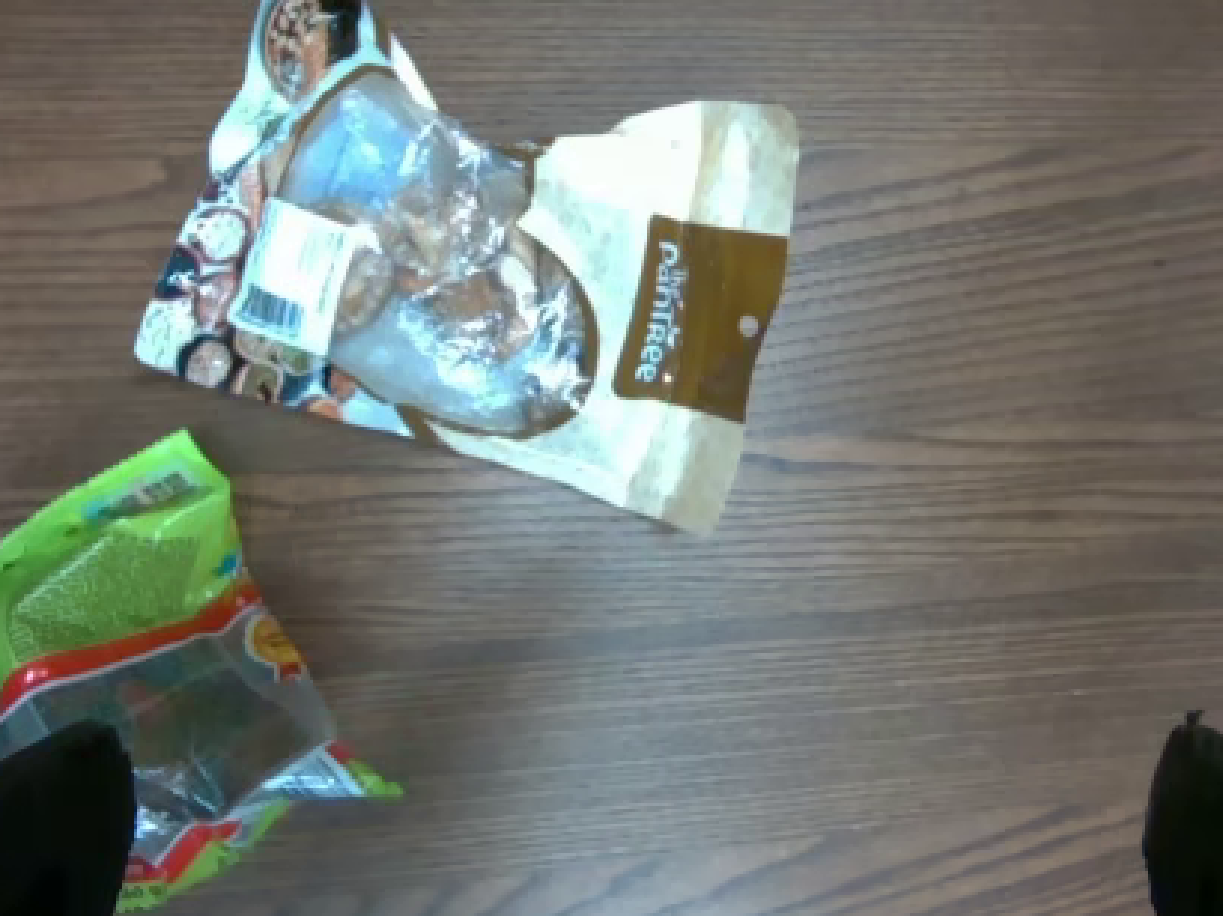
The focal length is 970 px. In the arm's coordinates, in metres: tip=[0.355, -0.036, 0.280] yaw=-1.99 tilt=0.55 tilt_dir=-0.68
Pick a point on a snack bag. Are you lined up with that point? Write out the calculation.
Snack bag: pixel (487, 299)
Spot straight below the gripper: (509, 575)
Error right in the image ≈ -0.011 m
Error up in the image ≈ 0.103 m
Image right, in the arm's axes = (cos(yaw), sin(yaw)) = (cos(-1.99), sin(-1.99)) = (-0.407, -0.913)
Image up, in the arm's axes = (-sin(yaw), cos(yaw)) = (0.913, -0.407)
Move = error right × image right + error up × image up = -0.011 × (-0.407, -0.913) + 0.103 × (0.913, -0.407) = (0.099, -0.032) m
Target = tip + move = (0.355, -0.036) + (0.099, -0.032) = (0.454, -0.068) m
Distance to move = √(0.099² + (-0.032)²) = 0.104 m
Lined up (within 0.02 m)? 0.104 ≥ 0.02, so no
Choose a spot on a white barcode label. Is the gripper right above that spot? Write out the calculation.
White barcode label: pixel (287, 284)
Spot straight below the gripper: (509, 575)
Error right in the image ≈ -0.081 m
Error up in the image ≈ 0.104 m
Image right, in the arm's axes = (cos(yaw), sin(yaw)) = (cos(-1.99), sin(-1.99)) = (-0.407, -0.913)
Image up, in the arm's axes = (-sin(yaw), cos(yaw)) = (0.913, -0.407)
Move = error right × image right + error up × image up = -0.081 × (-0.407, -0.913) + 0.104 × (0.913, -0.407) = (0.128, 0.032) m
Target = tip + move = (0.355, -0.036) + (0.128, 0.032) = (0.483, -0.004) m
Distance to move = √(0.128² + 0.032²) = 0.132 m
Lined up (within 0.02 m)? 0.132 ≥ 0.02, so no
